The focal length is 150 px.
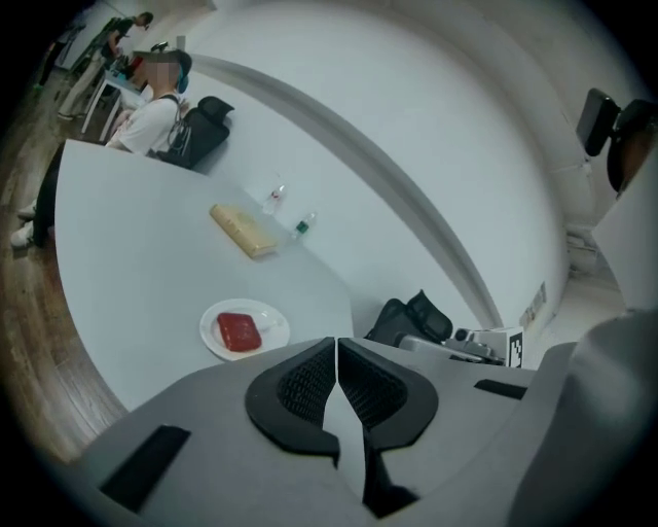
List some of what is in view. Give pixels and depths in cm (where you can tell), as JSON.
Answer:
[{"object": "plate", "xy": [271, 320], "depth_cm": 29.5}, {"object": "black bag", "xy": [195, 128]}, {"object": "tan book", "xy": [244, 231], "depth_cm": 42.4}]

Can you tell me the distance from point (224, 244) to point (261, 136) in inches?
37.94

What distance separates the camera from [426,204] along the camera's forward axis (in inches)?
32.45

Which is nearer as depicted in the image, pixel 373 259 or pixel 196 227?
pixel 196 227

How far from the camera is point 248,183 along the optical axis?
91.3 cm

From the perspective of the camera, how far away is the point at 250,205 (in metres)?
0.795

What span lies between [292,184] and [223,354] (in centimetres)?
97.4

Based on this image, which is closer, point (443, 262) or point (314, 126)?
point (314, 126)

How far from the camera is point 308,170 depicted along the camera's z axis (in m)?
0.894

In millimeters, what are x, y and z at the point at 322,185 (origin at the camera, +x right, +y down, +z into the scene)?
(-60, -477, 911)

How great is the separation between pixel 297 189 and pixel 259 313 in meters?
0.849

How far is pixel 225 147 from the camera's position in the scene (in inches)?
33.73

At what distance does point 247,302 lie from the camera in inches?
10.97

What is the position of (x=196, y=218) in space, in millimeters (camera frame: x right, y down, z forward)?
(-378, -122, 347)

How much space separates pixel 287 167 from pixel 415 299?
3.603ft

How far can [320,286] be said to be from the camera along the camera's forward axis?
65.7cm

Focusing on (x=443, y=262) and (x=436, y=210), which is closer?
(x=436, y=210)

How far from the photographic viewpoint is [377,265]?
39.14 inches
